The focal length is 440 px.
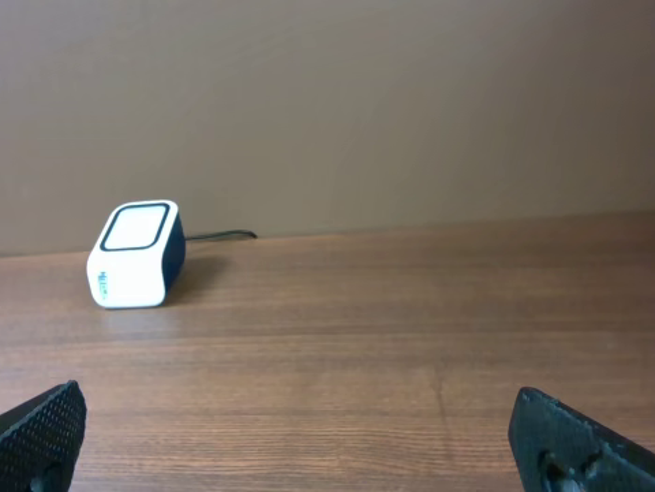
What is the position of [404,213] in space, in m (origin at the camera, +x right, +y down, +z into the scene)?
(0.107, -0.045, 0.632)

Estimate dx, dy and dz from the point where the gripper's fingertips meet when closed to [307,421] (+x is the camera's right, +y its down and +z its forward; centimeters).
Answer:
(-0.8, 9.7, 23.6)

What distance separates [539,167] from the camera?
1.978 feet

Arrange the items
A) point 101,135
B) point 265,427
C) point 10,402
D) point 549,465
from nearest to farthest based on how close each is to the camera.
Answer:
point 549,465, point 265,427, point 10,402, point 101,135

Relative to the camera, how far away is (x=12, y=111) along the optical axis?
565mm

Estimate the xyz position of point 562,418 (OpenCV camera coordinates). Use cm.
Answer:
(4.1, 3.0, 8.0)

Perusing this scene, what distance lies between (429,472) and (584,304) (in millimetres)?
258

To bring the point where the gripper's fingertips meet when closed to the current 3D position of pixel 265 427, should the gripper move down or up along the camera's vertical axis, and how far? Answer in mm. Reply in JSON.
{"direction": "down", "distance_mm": 100}

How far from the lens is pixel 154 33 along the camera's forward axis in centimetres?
52.5

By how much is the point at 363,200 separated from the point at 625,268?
31.2 centimetres

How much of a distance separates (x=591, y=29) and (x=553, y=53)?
0.149 feet

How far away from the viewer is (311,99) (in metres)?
0.562

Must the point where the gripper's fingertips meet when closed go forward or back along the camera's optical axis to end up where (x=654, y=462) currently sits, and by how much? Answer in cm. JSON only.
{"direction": "back", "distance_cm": 2.8}

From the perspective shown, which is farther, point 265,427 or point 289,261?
point 289,261

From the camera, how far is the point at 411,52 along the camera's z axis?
1.765 ft

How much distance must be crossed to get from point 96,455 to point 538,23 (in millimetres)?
620

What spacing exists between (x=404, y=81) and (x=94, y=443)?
50.0 centimetres

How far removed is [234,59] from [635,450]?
1.844ft

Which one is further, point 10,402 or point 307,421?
point 10,402

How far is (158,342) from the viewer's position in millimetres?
432

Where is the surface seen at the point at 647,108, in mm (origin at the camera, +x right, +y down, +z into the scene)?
(394, -170, 569)

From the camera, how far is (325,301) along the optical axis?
48.0 centimetres

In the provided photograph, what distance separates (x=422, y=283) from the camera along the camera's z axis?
500 mm

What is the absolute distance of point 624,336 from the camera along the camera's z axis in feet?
1.300

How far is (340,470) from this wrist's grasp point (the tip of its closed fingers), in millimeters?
227

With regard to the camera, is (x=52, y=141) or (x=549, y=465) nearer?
(x=549, y=465)

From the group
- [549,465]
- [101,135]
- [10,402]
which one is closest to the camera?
[549,465]
